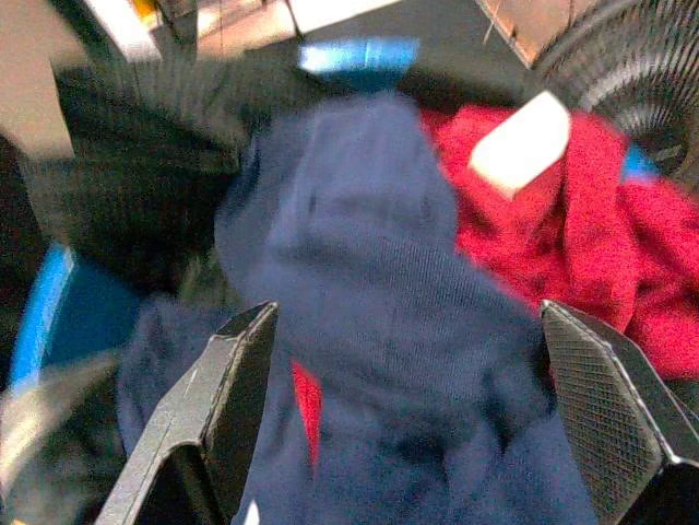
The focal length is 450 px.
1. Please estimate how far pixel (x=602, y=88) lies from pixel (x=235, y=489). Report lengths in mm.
Close to 489 millimeters.
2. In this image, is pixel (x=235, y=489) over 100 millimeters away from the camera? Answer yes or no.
No.
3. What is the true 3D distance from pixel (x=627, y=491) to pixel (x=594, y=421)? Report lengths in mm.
Around 14 millimeters, point to point.
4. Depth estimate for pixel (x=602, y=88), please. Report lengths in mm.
It's about 436 millimeters away.
